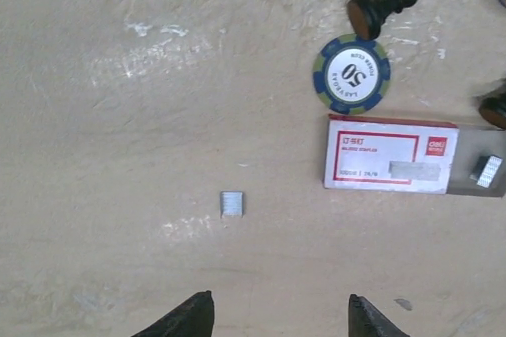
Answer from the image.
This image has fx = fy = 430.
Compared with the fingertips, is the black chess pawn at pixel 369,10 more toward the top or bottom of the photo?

The black chess pawn at pixel 369,10 is nearer the top of the photo than the fingertips.

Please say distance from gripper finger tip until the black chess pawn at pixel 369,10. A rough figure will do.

Around 0.14m, I'd say.

